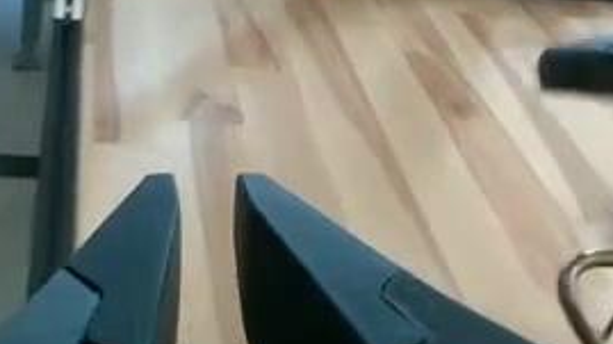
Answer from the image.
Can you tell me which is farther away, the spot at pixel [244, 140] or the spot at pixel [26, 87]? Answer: the spot at pixel [26, 87]
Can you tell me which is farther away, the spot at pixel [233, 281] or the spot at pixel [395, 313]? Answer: the spot at pixel [233, 281]
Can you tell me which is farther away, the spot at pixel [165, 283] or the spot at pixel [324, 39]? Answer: the spot at pixel [324, 39]
